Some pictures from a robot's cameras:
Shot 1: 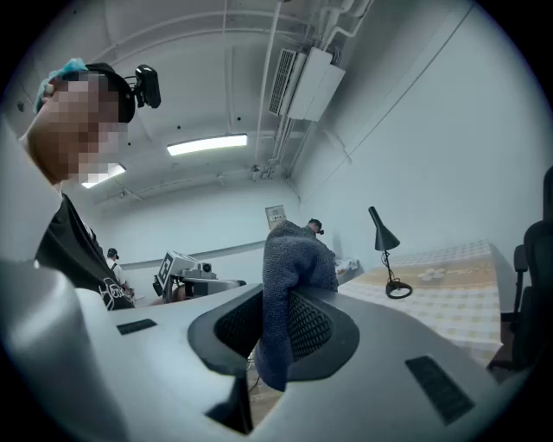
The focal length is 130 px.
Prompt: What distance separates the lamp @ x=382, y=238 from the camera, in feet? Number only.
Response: 1.9

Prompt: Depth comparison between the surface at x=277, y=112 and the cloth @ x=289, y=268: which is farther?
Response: surface at x=277, y=112

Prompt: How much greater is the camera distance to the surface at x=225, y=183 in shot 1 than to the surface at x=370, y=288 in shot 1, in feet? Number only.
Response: 7.3

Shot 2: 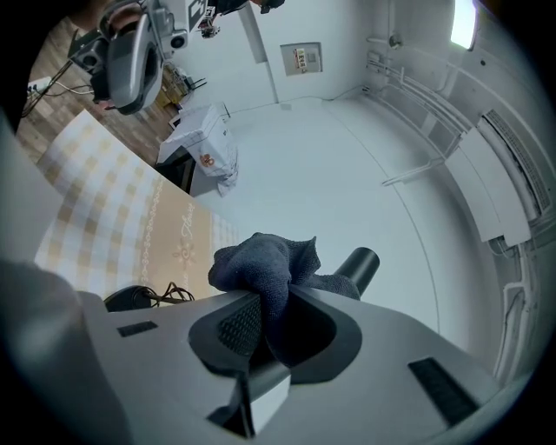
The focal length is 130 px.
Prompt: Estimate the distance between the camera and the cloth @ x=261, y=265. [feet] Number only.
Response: 0.3

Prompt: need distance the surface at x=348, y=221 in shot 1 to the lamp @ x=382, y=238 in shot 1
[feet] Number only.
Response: 4.4

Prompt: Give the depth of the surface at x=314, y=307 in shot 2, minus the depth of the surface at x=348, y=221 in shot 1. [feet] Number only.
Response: -5.7

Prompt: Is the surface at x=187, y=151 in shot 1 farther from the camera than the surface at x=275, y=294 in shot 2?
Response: Yep

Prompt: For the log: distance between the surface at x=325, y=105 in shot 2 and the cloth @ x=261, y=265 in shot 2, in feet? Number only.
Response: 7.9

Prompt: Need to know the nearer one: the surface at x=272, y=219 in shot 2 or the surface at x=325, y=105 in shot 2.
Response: surface at x=272, y=219 in shot 2

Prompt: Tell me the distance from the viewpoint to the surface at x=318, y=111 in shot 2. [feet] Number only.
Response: 4.9

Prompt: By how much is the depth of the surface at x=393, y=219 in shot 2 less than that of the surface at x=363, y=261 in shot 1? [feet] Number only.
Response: 2.6

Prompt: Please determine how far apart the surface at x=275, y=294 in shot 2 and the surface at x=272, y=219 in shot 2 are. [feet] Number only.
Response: 3.2

